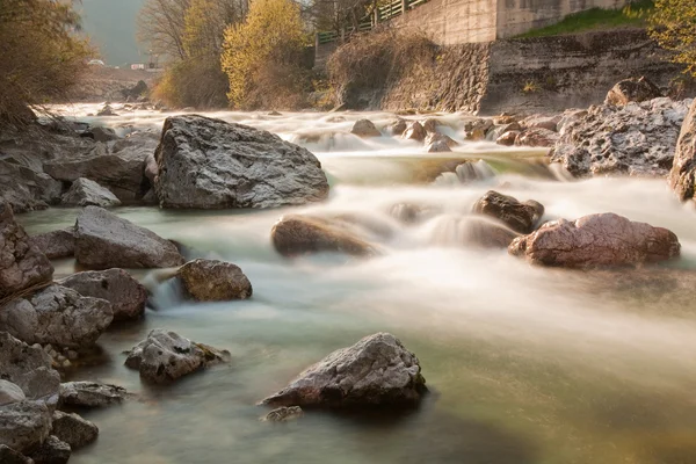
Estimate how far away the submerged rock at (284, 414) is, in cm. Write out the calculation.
Edge pixels: (261, 418), (303, 412)
Physical span: about 27.4 cm
Span in pixels = sqrt((303 - 261)^2 + (418 - 412)^2) = 42 px
Focal length: about 750 px
Depth = focal length * physical span / span in pixels = 750 * 27.4 / 42 = 489.3 cm
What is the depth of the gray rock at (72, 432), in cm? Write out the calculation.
Edge pixels: (52, 415), (96, 439)
Physical span: about 29.4 cm
Span in pixels = sqrt((96 - 52)^2 + (439 - 415)^2) = 50 px
Depth = focal length * physical span / span in pixels = 750 * 29.4 / 50 = 441.0 cm
